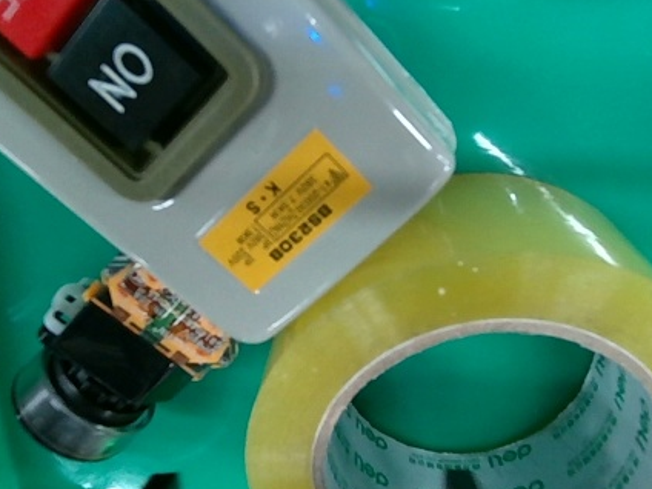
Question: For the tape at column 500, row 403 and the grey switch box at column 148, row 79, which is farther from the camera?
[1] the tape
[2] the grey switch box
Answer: 1

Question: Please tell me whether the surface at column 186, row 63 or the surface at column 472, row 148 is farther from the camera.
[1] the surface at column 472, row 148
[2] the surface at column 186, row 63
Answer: 1

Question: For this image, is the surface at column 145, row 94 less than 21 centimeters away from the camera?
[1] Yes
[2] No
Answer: 1

